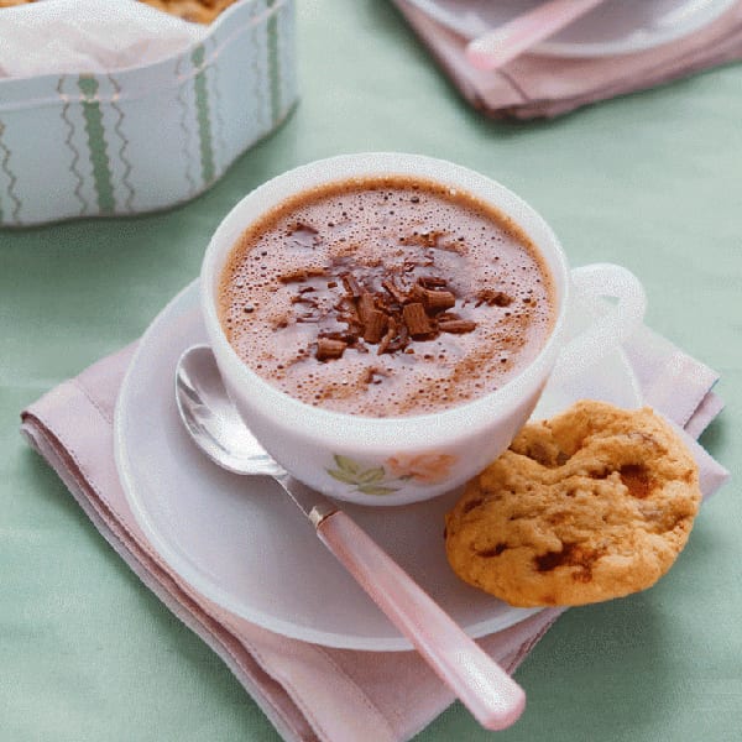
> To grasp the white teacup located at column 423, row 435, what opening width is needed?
About 9 cm across.
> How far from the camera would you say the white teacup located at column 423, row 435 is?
The depth is 40 cm.
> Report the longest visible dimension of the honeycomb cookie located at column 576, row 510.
About 7 cm.
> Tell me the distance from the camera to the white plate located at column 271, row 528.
The camera is 44 cm from the white plate located at column 271, row 528.
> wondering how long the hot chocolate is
9 cm or so.
